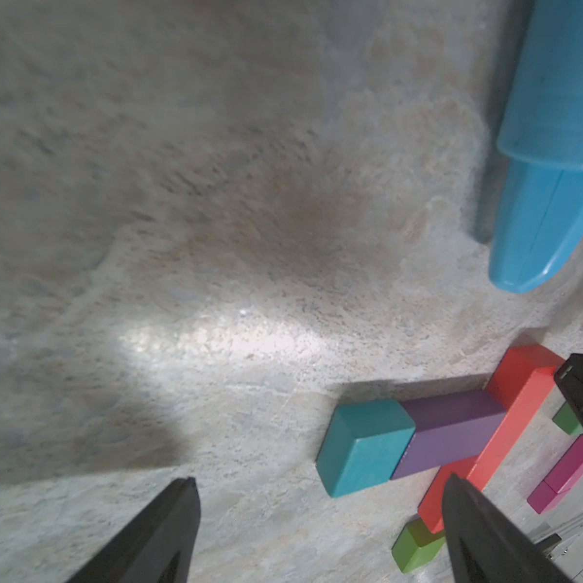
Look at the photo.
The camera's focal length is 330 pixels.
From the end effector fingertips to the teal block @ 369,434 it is 1 inch.
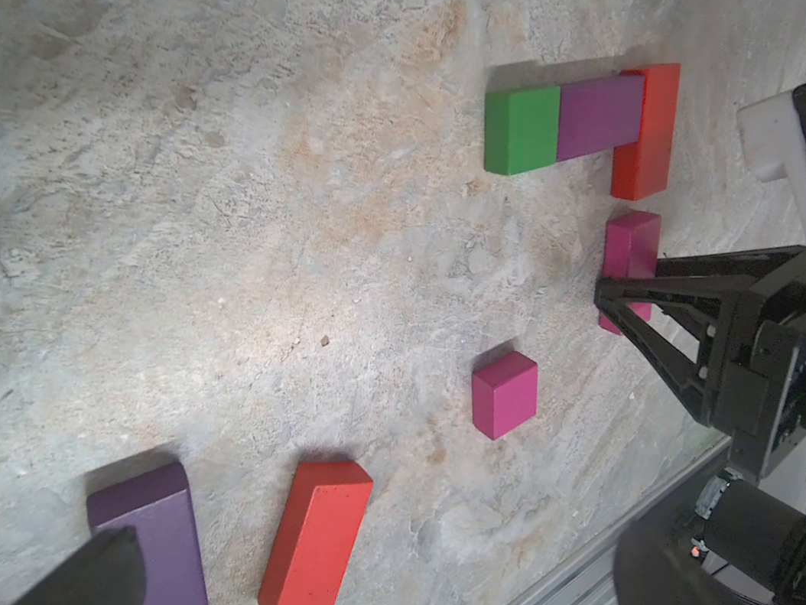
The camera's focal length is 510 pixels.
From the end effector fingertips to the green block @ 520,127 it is 6 inches.
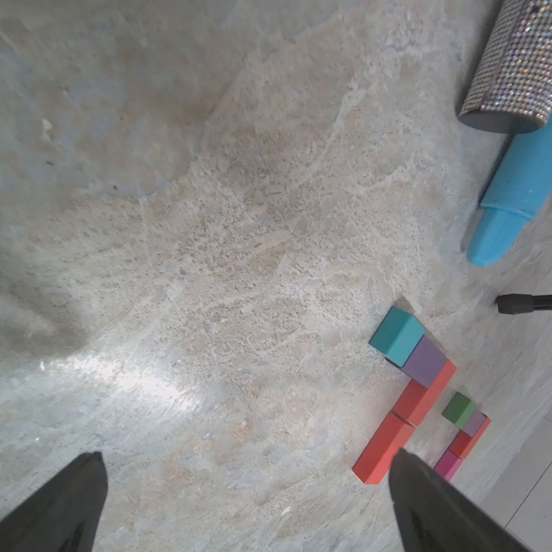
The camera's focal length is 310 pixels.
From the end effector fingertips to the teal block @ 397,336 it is 6 inches.
